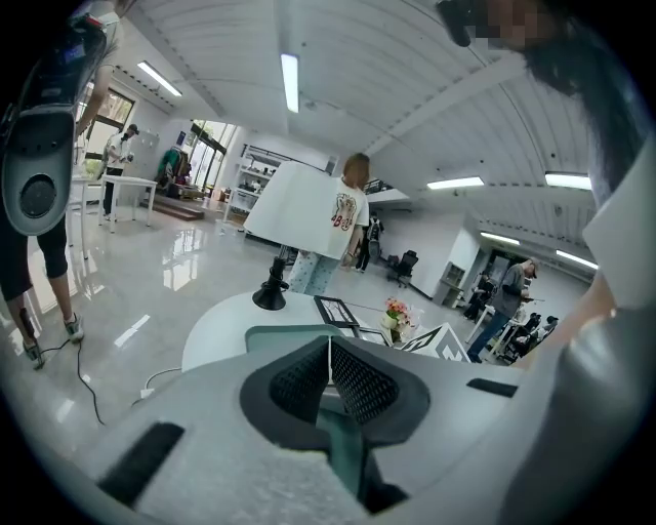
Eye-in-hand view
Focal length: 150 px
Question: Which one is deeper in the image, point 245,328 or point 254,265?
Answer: point 254,265

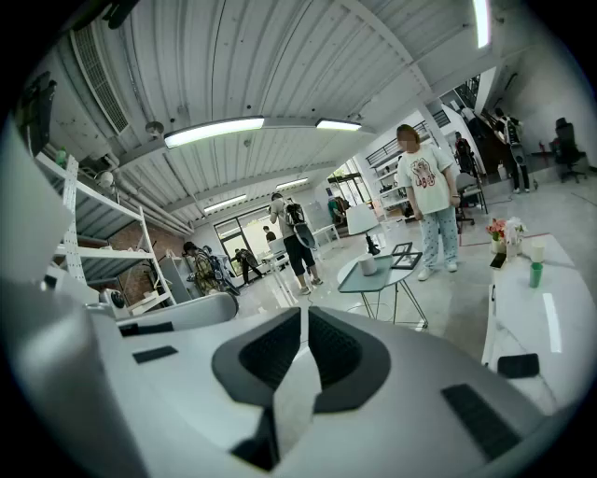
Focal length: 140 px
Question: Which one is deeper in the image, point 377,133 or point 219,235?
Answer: point 219,235

